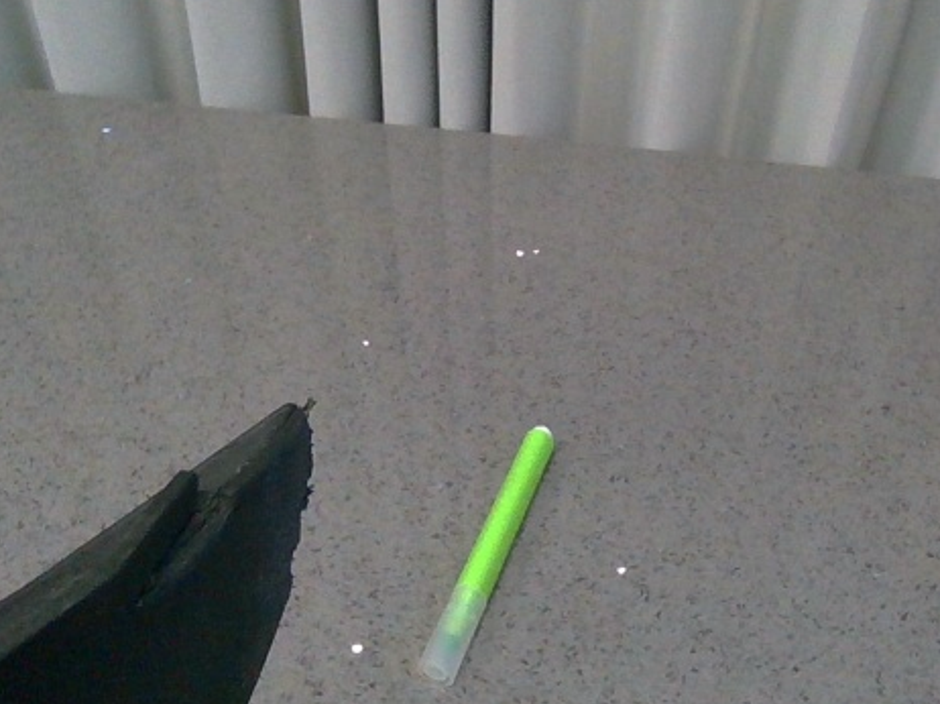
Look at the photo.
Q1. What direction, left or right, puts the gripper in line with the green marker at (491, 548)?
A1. left

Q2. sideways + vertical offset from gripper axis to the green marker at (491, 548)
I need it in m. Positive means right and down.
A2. [-0.041, 0.207]

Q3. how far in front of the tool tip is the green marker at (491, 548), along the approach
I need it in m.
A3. 0.162

